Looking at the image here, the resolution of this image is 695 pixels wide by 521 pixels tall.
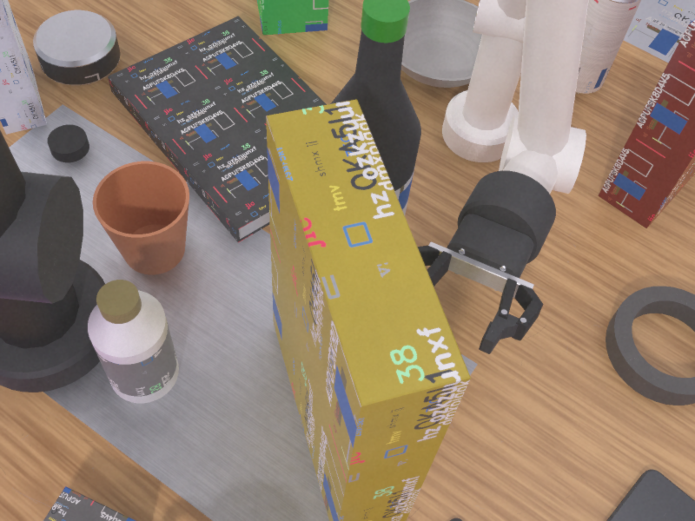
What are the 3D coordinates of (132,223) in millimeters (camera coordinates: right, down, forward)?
(-200, -34, 760)

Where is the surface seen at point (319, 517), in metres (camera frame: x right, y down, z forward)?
(-0.022, 0.202, 0.640)

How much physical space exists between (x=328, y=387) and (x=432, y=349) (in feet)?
0.311

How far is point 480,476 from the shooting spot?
0.666 m

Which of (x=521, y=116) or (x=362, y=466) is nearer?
(x=362, y=466)

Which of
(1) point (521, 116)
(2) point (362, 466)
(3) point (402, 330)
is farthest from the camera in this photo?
(1) point (521, 116)

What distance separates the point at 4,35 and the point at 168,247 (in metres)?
0.244

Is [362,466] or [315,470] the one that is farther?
[315,470]

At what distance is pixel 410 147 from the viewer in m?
0.599

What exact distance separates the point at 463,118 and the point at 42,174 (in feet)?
1.406

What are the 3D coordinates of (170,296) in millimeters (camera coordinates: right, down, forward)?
(-160, 33, 738)

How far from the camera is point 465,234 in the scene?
0.642 metres

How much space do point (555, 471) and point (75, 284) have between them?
43.4 centimetres

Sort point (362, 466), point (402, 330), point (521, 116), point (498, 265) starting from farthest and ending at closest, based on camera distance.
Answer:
point (521, 116) → point (498, 265) → point (362, 466) → point (402, 330)

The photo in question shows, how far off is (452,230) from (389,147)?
0.746ft

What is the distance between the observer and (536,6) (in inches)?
23.23

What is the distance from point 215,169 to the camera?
2.594 ft

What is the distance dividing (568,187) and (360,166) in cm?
30.3

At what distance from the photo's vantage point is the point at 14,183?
20.80 inches

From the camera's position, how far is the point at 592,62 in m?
0.861

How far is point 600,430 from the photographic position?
0.694 metres

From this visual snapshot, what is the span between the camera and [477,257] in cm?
63.3
